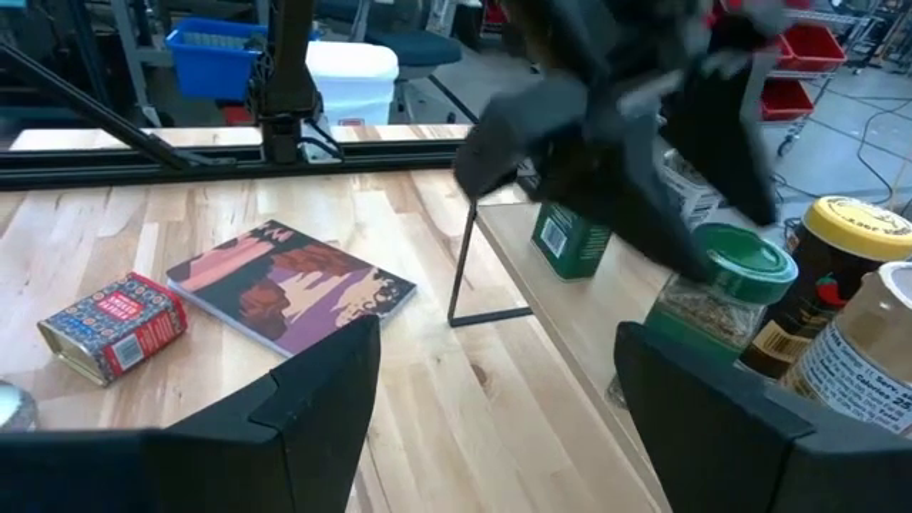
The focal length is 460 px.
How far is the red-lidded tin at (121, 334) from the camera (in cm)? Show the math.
True size: about 7.3 cm
Opposite edges: (96, 292), (138, 362)
Size in the image = sqrt((138 - 96)^2 + (362 - 292)^2) = 82 px
Depth = focal length * true size / size in the image = 460 * 7.3 / 82 = 41.0 cm
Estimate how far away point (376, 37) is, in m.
2.488
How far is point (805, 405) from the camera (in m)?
0.067
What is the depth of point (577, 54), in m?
0.198
